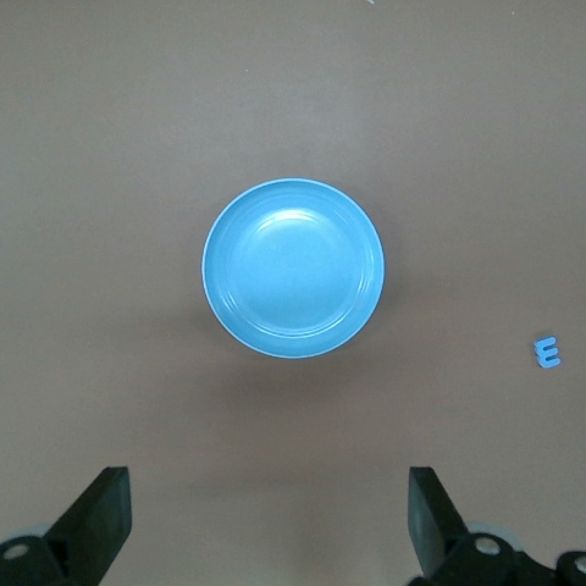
[INFO] the blue plate at (292,263) width, estimated: 7.8 inches
[INFO] depth of the blue plate at (292,263): 21.0 inches
